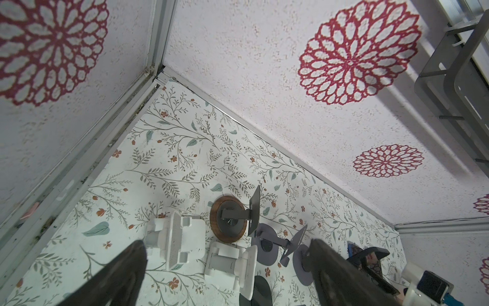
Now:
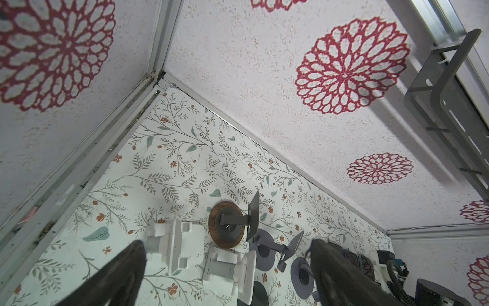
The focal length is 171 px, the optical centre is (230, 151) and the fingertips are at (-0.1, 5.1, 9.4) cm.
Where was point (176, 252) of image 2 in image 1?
[176, 246]
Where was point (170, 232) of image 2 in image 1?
[168, 226]
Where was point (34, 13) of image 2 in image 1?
[18, 1]
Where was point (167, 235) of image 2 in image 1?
[165, 229]
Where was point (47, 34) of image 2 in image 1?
[35, 24]
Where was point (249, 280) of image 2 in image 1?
[250, 275]
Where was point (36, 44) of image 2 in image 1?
[23, 34]
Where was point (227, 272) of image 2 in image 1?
[228, 267]
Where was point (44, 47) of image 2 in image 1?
[33, 38]
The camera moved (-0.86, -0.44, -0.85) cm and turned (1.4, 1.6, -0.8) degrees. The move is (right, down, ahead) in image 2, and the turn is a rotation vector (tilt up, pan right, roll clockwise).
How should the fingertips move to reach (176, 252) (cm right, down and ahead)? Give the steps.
In image 1: (176, 246)
Lens distortion: small
With the camera's turn undone = (176, 246) rotated by (-1.4, -1.6, 0.8) degrees = (169, 252)
Shift in x = 169 - 176 = -7 px, too small to triangulate
Estimated depth ≈ 23.2 cm
Right of the camera ≈ -7.2 cm
Down from the camera ≈ 12.8 cm
From the fingertips = (right, down, depth) - fingertips = (-7.2, 12.8, 23.2) - (-0.1, 5.1, 9.4) = (-7.1, 7.7, 13.8) cm
Between the fingers? no
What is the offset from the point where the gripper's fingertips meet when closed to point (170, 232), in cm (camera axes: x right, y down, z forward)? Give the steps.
In image 1: (168, 226)
Lens distortion: small
With the camera's turn undone = (168, 226) rotated by (-1.4, -1.6, 0.8) degrees = (161, 231)
Shift in x = 161 - 170 = -9 px, too small to triangulate
Estimated depth ≈ 22.5 cm
Right of the camera ≈ -7.8 cm
Down from the camera ≈ 9.9 cm
From the fingertips = (right, down, depth) - fingertips = (-7.8, 9.9, 22.5) - (-0.1, 5.1, 9.4) = (-7.7, 4.8, 13.1) cm
Between the fingers? no
